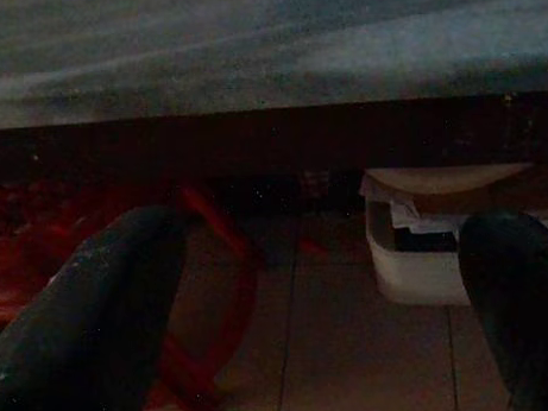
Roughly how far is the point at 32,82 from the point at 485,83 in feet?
0.582

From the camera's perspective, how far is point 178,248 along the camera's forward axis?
9.4 cm

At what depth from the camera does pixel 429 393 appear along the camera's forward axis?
76.0 centimetres

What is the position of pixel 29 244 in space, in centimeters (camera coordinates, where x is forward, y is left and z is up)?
(48.9, 24.3, -3.8)

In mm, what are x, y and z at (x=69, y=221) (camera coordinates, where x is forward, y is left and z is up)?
(524, 218, -17)

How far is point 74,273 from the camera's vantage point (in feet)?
0.227

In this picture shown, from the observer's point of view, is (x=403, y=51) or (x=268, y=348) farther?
(x=268, y=348)

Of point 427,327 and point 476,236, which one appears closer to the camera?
point 476,236

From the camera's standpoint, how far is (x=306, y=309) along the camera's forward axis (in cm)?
87.4

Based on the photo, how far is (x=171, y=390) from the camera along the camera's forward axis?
2.456 ft

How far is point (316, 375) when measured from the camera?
2.653ft

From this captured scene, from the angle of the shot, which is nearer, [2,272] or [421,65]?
[421,65]

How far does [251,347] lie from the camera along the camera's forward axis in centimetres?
85.1

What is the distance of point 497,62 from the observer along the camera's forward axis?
0.149m

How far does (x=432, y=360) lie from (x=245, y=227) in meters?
0.429

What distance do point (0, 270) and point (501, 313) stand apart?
1.637ft

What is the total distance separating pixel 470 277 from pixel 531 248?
0.066ft
